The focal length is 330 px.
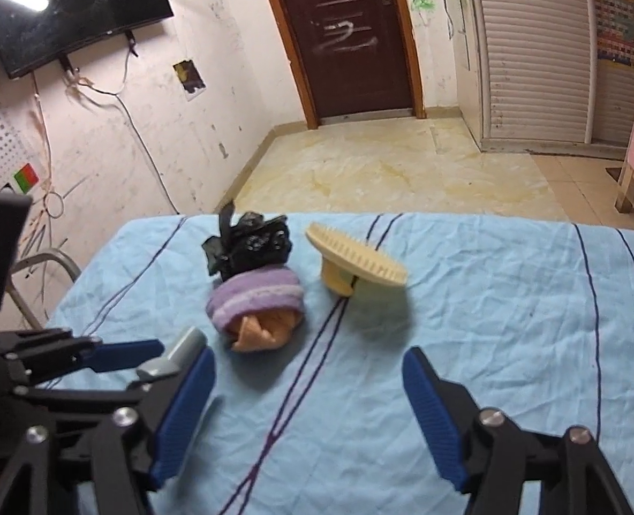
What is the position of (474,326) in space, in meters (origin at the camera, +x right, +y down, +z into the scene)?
(0.091, 0.039, 0.171)

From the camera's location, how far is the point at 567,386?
5.02 inches

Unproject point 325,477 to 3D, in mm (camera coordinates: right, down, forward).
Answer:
(5, 104, 131)

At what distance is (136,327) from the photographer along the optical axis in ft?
0.768

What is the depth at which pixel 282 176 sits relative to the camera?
1.977m

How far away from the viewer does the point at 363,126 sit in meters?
2.287

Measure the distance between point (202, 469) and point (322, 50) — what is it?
249.1 centimetres

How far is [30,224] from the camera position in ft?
2.338

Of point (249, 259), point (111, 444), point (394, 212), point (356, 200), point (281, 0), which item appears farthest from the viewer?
point (281, 0)

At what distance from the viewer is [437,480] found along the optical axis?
0.118 meters

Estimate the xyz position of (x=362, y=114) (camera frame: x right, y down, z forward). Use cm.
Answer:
(35.3, -109.7, 234.3)

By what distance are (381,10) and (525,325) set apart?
237.9 centimetres

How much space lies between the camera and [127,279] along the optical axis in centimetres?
28.3

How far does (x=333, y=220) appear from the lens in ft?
0.885

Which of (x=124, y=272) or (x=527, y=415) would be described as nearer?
(x=527, y=415)

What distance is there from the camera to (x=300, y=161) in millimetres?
2076

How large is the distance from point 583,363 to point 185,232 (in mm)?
346

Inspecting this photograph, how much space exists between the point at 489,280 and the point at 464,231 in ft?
0.151

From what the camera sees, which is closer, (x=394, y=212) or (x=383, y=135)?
(x=394, y=212)

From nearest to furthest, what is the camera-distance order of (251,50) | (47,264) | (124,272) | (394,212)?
1. (124,272)
2. (47,264)
3. (394,212)
4. (251,50)

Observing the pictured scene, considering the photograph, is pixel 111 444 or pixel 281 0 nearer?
pixel 111 444

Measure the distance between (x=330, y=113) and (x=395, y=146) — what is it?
72.4 cm

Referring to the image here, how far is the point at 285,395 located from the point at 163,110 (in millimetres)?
1543
